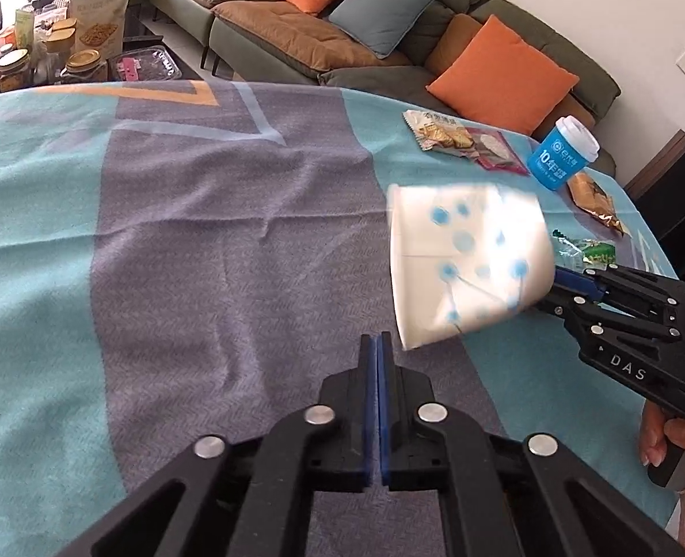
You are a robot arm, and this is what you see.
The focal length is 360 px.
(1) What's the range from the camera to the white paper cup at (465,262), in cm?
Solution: 14.6 centimetres
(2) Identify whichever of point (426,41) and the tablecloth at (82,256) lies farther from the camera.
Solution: point (426,41)
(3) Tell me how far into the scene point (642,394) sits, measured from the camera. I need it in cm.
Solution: 11.6 centimetres
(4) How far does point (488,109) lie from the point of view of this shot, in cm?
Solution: 107.2 centimetres
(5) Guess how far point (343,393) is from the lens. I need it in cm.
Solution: 9.3 centimetres
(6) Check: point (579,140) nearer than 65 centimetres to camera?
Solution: yes
